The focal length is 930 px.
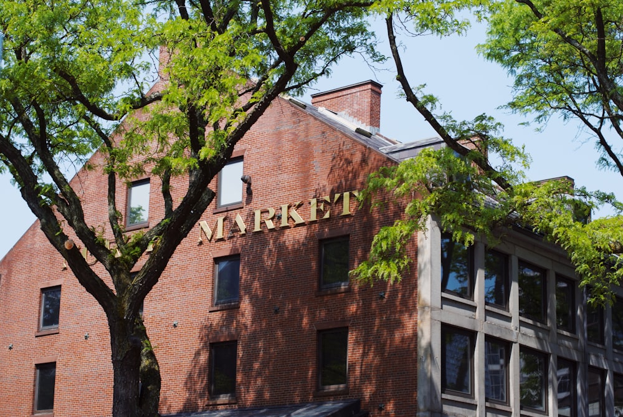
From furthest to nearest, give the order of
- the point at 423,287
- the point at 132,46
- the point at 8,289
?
1. the point at 8,289
2. the point at 423,287
3. the point at 132,46

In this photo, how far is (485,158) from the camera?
66.9 ft

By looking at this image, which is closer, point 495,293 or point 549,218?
point 549,218

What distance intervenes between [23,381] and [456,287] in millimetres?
15597

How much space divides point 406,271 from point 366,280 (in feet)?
5.66

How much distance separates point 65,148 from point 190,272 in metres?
7.93

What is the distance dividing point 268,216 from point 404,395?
22.7 feet

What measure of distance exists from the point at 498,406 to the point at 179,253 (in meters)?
10.6

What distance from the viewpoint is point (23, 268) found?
107 ft

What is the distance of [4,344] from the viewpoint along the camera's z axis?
32094 mm

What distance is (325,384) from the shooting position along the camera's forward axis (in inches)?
954

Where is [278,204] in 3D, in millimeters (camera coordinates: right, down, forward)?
(-936, -125, 26516)

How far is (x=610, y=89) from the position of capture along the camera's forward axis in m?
19.8

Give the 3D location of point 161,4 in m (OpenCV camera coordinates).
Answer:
(-3.50, -4.74, 21.56)

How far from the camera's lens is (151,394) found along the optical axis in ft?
60.9

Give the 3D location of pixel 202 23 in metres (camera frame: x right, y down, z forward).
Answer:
(-2.12, -3.60, 18.05)

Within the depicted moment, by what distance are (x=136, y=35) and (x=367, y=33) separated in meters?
6.15

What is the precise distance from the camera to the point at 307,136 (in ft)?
87.3

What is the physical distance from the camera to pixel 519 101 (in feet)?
74.8

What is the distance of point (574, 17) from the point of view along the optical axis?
66.1 ft

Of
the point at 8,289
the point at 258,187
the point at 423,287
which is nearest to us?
the point at 423,287

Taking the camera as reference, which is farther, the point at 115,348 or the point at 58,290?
the point at 58,290

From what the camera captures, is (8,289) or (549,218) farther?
(8,289)
